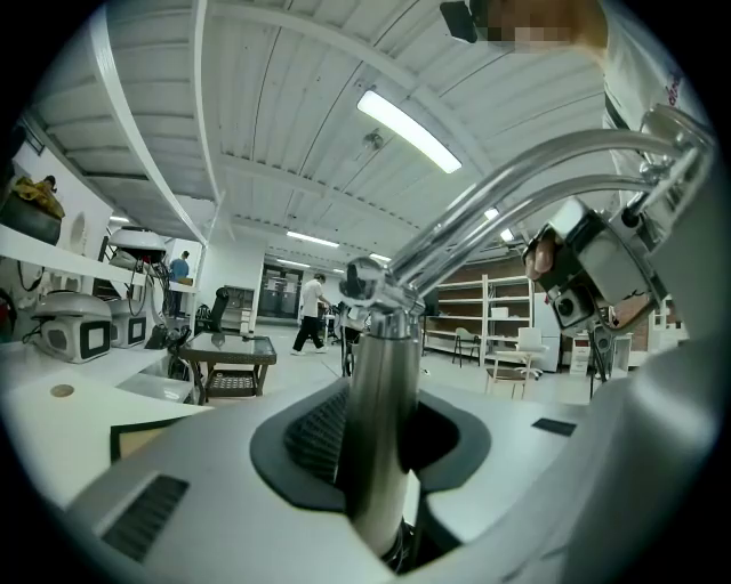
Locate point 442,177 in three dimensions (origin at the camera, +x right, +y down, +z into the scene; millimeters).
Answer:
(1111, -1553, 2022)

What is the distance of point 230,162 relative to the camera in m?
1.68

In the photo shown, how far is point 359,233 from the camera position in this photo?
4.01m

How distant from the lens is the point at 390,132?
4.859ft

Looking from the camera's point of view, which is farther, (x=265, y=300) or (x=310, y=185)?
(x=265, y=300)

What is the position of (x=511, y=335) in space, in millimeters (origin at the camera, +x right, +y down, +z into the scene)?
(3327, 1050, 3095)

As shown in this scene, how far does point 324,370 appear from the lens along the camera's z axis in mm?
2437

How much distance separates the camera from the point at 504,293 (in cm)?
346.1

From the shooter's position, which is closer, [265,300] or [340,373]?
[340,373]

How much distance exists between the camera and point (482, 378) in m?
2.31

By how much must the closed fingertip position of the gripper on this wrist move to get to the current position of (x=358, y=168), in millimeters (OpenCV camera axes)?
(-65, -1700, 1954)

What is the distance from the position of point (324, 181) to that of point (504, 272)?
4369 mm

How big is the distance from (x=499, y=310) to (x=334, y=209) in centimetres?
392.0

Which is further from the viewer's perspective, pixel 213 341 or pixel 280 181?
pixel 280 181

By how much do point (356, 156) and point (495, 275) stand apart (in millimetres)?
4093

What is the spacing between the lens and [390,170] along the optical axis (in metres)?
2.06

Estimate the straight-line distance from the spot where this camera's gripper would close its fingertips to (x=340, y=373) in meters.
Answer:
2.58

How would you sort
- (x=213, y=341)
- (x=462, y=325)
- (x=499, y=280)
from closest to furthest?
(x=213, y=341)
(x=499, y=280)
(x=462, y=325)

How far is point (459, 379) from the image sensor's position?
2.34 metres

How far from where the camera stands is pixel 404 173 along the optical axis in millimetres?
2085

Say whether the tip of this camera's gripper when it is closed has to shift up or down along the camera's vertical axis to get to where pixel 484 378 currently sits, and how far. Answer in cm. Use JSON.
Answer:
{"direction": "down", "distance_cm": 141.3}

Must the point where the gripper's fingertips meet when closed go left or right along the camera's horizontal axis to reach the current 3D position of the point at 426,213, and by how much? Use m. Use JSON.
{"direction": "right", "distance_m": 1.195}

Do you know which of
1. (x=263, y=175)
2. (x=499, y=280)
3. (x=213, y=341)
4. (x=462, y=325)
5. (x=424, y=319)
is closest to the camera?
(x=213, y=341)

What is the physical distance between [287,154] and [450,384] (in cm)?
388.5

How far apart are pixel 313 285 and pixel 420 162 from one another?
8.293ft

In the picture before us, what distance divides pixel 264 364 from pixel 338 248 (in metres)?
3.89

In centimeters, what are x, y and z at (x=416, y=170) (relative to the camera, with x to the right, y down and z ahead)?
(72.4, -159.7, 199.6)
